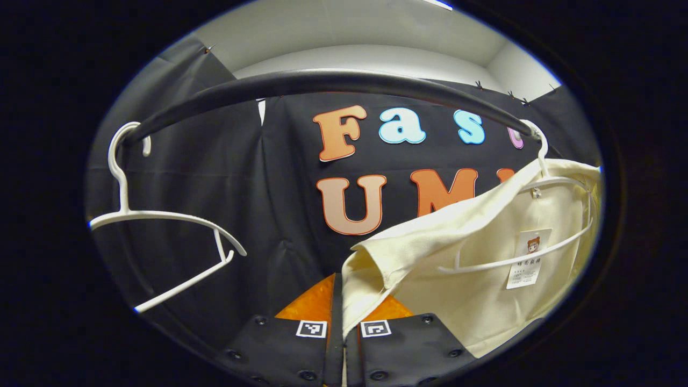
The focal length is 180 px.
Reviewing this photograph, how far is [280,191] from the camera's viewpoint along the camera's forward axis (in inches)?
40.10

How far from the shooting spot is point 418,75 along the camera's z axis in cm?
88.3

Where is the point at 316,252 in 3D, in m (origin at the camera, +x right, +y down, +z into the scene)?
(-0.170, 0.406, 1.018)

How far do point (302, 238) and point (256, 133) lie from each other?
85.1 centimetres

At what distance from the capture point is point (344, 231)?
92.4 cm

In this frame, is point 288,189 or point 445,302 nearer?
point 445,302

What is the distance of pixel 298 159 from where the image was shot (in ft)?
3.399

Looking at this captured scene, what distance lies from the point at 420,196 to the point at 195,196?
97.4cm

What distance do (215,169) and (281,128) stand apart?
2.095 ft

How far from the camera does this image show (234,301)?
0.487 meters

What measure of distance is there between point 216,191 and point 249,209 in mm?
244

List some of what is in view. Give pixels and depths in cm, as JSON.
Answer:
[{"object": "cream garment", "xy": [473, 280], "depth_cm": 14.1}]

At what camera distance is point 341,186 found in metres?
0.916

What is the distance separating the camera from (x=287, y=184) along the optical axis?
40.83 inches

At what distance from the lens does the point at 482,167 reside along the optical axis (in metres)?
0.722

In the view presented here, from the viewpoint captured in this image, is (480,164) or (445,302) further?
(480,164)

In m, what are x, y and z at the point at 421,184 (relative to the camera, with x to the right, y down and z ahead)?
(0.390, -0.061, 0.801)

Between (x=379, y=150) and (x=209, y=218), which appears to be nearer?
(x=209, y=218)
